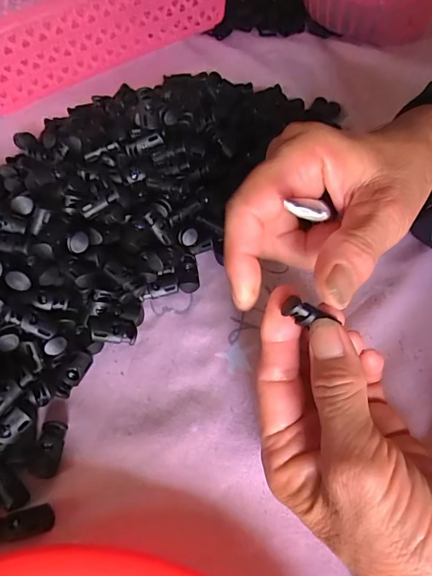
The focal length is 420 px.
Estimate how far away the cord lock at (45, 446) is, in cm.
21.8
